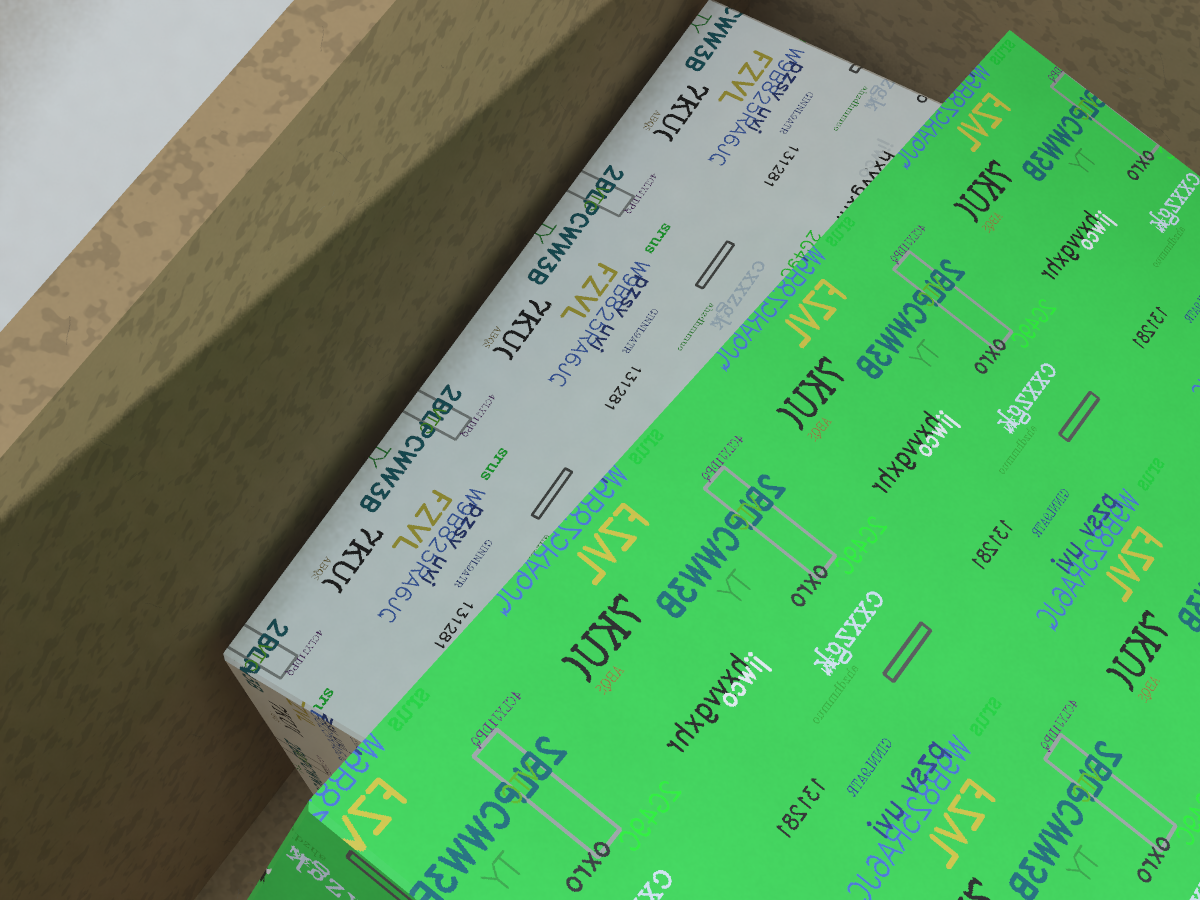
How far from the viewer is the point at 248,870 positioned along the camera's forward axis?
23.82 inches

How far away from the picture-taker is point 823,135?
1.814 ft

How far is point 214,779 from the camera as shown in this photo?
1.872 ft

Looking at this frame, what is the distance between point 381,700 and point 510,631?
0.13 metres

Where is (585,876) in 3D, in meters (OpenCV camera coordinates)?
(-0.002, 0.055, 0.363)

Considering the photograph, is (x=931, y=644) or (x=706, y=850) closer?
(x=706, y=850)

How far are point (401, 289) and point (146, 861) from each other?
131 mm

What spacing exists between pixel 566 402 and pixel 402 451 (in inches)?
1.27

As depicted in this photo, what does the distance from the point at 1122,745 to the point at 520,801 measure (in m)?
0.10

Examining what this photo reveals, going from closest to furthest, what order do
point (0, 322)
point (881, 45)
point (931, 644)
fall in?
point (931, 644) < point (881, 45) < point (0, 322)

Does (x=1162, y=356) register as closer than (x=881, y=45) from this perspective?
Yes

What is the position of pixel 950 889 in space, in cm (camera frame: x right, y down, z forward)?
(4.7, 5.9, 38.4)

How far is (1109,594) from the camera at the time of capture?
42.6cm

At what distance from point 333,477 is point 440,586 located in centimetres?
3.4

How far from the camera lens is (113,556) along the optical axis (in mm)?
463

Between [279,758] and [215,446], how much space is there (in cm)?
14.2

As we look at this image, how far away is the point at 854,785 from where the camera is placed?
1.272 feet

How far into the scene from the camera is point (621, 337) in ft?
1.77

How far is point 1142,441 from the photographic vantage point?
0.45m

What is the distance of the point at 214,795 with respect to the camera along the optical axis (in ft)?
1.89

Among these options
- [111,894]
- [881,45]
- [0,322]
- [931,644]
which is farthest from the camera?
[0,322]

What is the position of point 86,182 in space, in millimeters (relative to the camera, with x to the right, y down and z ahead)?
(-124, -64, 685)

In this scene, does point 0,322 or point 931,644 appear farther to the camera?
point 0,322
